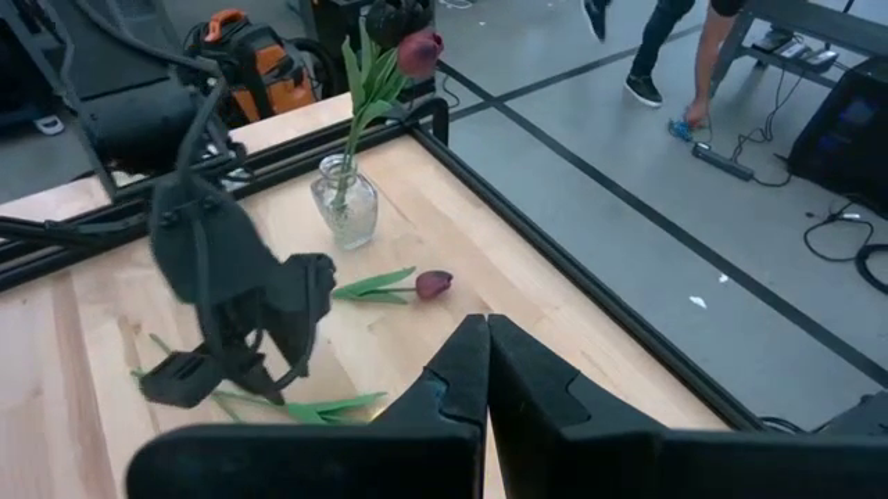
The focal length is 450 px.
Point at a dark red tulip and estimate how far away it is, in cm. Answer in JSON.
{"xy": [433, 282], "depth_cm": 55.2}
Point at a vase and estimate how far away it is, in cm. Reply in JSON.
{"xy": [343, 191], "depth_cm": 55.1}
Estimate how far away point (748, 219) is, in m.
1.90
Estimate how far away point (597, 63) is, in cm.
280.5
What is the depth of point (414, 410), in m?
0.06
